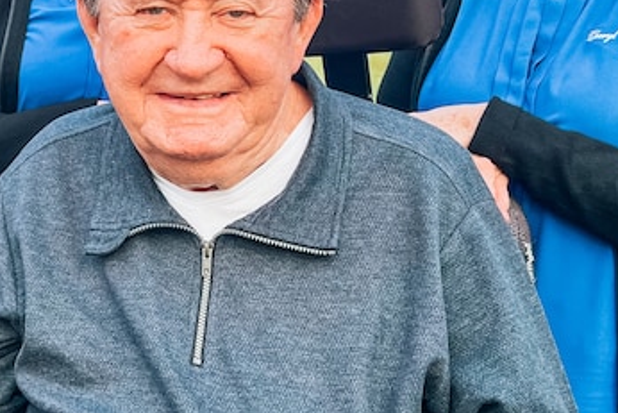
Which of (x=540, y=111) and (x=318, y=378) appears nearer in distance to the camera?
(x=318, y=378)

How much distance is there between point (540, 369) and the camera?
176 centimetres

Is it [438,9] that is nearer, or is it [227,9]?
[227,9]

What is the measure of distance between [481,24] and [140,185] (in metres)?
0.85

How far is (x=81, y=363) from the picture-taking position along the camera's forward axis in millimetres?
1789

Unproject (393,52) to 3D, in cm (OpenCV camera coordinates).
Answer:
(18, -34, 250)

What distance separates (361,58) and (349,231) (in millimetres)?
640

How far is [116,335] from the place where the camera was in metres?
1.79

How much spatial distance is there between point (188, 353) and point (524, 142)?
693 millimetres

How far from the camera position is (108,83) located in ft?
5.97

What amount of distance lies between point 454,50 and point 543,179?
1.44 ft

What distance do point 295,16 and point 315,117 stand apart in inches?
6.7

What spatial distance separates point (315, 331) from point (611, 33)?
32.8 inches

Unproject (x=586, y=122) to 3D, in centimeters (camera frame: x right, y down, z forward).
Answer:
(50, -15, 212)

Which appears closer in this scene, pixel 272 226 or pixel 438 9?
pixel 272 226

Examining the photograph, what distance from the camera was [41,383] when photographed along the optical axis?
182 cm

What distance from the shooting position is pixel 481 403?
174cm

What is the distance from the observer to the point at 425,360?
172 centimetres

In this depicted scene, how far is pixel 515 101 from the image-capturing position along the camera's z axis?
7.17 ft

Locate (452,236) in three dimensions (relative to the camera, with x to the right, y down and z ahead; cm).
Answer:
(22, 5, 177)

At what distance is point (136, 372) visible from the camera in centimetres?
178
